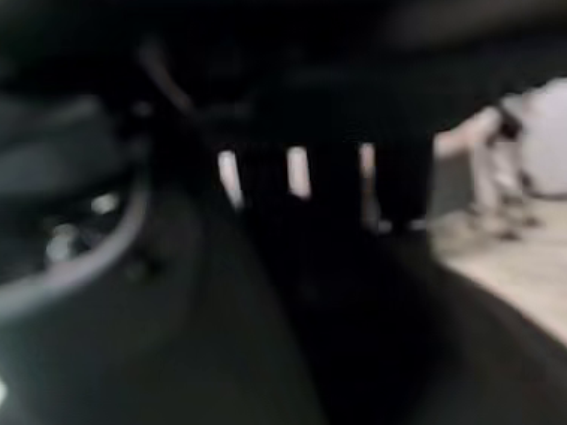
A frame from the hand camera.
(1) how far away is point <458, 298> from the camera in this shot
(a) 2.5 inches
(b) 3.7 inches
Solution: b
(2) Let me know the depth of point <284, 344>.
(a) 2.9 inches
(b) 8.4 inches
(c) 4.9 inches
Solution: a
(3) I'd like the distance from the camera to point <77, 252>.
(a) 3.8 inches
(b) 2.2 inches
Solution: b
(4) What is the direct line distance between point <240, 409> and point <284, 344>?
Solution: 0.4 inches
